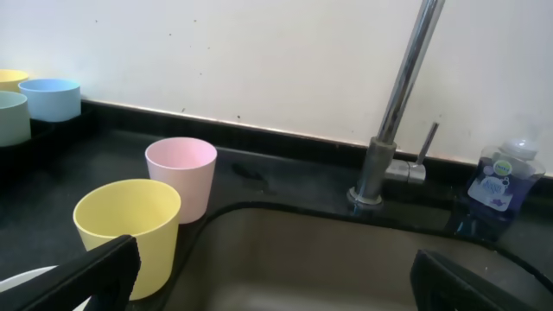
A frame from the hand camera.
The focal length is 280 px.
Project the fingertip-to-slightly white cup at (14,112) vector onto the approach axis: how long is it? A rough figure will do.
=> ~26cm
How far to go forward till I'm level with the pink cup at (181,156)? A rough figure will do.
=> ~23cm
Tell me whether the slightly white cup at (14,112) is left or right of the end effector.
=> Left
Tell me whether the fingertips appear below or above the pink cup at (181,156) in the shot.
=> Below
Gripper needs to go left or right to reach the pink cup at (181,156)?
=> Left
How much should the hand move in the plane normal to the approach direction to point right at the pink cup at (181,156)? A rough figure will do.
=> Left: 12cm, down: 9cm
